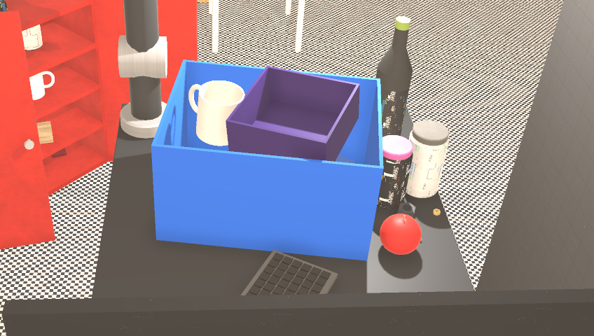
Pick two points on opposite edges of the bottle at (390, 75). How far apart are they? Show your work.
True span ≈ 7.5 cm
Edge pixels: (376, 73), (410, 79)
Span in the image = sqrt((410 - 376)^2 + (79 - 73)^2) = 35 px
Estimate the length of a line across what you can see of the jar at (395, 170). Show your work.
True span ≈ 14.7 cm
Edge pixels: (392, 207), (398, 136)
Span in the image = sqrt((398 - 392)^2 + (207 - 136)^2) = 71 px
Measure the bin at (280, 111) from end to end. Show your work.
True span ≈ 23.7 cm
Edge pixels: (235, 107), (357, 119)
Span in the image = sqrt((357 - 235)^2 + (119 - 107)^2) = 123 px
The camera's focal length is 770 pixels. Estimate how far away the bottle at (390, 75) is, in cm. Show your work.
Depth = focal length * true span / span in the image = 770 * 7.5 / 35 = 165.0 cm
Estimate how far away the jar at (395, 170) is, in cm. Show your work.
Depth = focal length * true span / span in the image = 770 * 14.7 / 71 = 159.4 cm
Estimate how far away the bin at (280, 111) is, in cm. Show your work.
Depth = focal length * true span / span in the image = 770 * 23.7 / 123 = 148.4 cm
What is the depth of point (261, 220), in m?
1.42
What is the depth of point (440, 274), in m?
1.44
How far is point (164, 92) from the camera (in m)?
2.61
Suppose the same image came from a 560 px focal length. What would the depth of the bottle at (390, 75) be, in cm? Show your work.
Depth = focal length * true span / span in the image = 560 * 7.5 / 35 = 120.0 cm
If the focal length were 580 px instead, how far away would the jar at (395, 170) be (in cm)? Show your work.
Depth = focal length * true span / span in the image = 580 * 14.7 / 71 = 120.1 cm
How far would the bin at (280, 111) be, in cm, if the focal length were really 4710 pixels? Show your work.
Depth = focal length * true span / span in the image = 4710 * 23.7 / 123 = 907.5 cm
